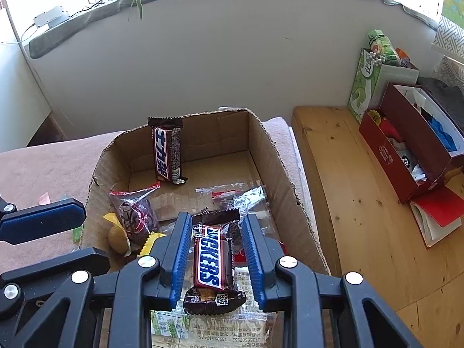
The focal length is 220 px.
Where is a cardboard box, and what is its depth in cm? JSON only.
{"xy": [272, 176], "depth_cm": 20.1}
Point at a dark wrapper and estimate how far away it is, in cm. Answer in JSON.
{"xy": [168, 155], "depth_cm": 22.7}
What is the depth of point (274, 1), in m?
0.470
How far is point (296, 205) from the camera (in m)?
0.158
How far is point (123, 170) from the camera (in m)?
0.252
